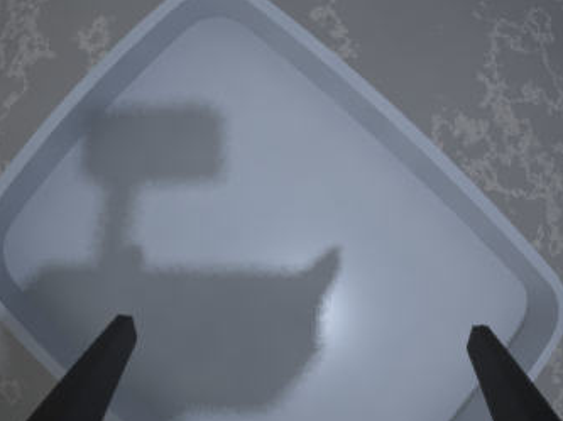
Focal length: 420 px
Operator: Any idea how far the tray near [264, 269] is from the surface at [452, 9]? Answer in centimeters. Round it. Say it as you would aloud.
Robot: nineteen centimetres
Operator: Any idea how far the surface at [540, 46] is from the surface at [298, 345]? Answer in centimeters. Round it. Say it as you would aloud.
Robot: twenty-four centimetres
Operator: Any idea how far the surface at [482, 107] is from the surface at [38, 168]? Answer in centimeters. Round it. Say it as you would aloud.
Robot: twenty-four centimetres
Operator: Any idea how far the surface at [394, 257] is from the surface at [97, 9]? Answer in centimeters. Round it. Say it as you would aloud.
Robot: twenty-one centimetres
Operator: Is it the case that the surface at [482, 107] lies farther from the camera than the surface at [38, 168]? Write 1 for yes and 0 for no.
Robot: 1
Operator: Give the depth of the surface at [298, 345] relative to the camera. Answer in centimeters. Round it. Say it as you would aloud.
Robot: twenty centimetres
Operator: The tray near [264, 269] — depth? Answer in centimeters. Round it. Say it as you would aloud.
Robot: twenty centimetres
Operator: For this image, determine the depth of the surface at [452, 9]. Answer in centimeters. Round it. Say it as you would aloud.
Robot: twenty-three centimetres
